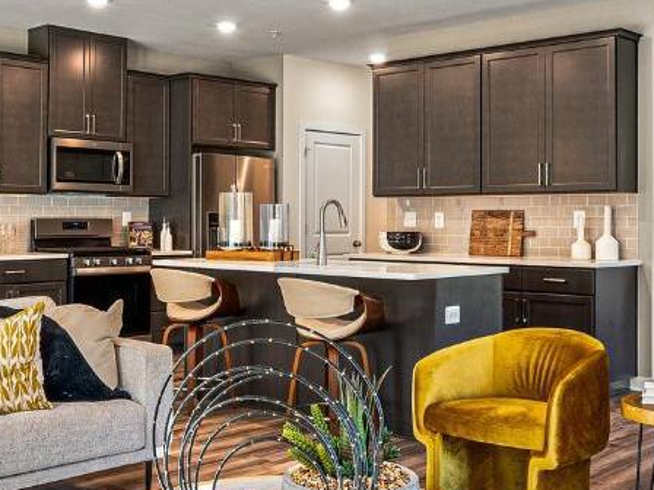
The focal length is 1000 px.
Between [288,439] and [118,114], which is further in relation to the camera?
[118,114]

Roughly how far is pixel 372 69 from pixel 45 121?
2.58 meters

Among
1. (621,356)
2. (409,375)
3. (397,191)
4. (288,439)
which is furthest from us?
(397,191)

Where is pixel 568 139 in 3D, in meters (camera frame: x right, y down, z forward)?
(1.65, -0.73, 6.79)

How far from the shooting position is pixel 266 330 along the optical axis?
574cm

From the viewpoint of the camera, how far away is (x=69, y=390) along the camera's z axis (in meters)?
3.86

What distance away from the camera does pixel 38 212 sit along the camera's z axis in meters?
7.79

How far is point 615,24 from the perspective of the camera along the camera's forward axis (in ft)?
22.1

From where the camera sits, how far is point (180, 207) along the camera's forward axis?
8.41 meters

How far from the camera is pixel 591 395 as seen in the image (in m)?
3.60

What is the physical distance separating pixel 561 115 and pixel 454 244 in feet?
5.05

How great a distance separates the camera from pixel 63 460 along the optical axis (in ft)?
11.8

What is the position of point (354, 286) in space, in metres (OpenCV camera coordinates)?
(0.15, 0.22, 5.47)

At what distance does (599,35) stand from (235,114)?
3303mm

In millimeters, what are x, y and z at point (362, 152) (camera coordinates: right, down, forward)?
(347, -908, 9678)

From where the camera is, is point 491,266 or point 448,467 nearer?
point 448,467

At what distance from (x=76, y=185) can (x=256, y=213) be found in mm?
1532

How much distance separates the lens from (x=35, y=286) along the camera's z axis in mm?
7145

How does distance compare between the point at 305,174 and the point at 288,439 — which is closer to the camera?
the point at 288,439

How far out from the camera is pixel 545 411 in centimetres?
360

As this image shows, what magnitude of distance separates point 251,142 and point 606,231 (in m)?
3.30

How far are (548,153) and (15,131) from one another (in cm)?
385

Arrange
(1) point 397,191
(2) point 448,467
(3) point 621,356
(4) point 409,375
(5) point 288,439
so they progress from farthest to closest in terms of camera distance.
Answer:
(1) point 397,191
(3) point 621,356
(4) point 409,375
(2) point 448,467
(5) point 288,439
